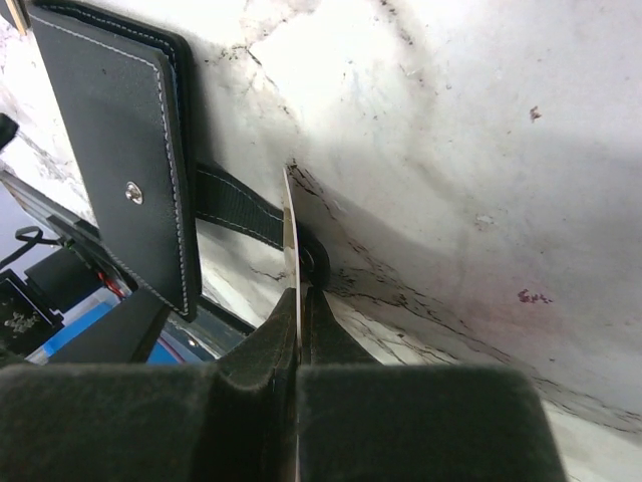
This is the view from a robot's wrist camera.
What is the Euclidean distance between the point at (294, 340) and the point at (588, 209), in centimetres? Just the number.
6.6

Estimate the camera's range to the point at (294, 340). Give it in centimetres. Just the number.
9.2

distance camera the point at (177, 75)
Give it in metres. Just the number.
0.109

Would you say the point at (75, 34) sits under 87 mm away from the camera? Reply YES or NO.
NO

